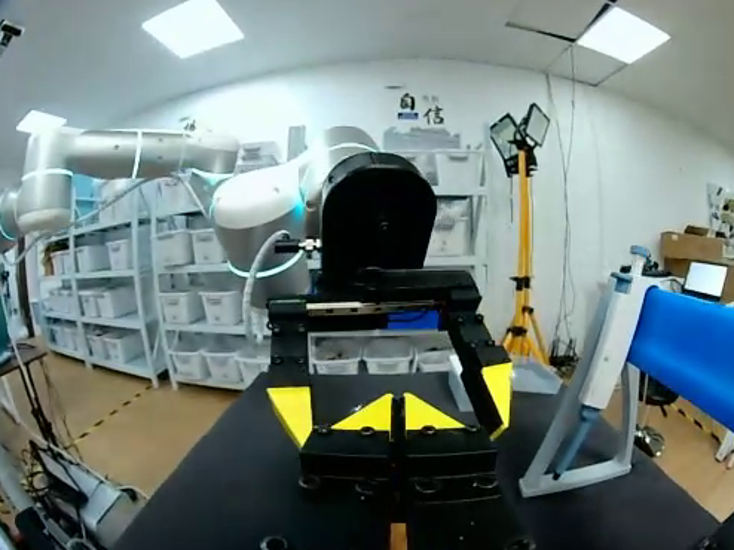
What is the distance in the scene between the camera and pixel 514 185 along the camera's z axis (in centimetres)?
218.1

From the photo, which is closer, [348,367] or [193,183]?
[193,183]

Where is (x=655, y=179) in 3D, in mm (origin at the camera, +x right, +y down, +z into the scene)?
(2858, -1015, 2029)

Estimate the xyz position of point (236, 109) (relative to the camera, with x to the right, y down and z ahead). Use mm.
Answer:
(-1184, -1456, 2334)

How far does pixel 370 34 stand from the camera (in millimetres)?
1865

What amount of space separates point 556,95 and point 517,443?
9.513 ft

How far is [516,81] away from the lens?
210.8 centimetres

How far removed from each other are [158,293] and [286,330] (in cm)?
234.7

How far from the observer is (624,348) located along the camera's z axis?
0.188m

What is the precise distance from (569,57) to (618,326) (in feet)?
9.197

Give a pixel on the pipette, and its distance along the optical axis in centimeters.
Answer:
(598, 360), 20.1 centimeters

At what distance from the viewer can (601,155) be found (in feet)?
6.850

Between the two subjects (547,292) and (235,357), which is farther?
(547,292)

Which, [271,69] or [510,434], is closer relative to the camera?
[510,434]

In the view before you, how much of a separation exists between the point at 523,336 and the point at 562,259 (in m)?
0.994

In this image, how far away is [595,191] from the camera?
6.973 feet

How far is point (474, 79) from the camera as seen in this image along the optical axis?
7.036 ft

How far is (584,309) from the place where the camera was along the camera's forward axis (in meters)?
2.210
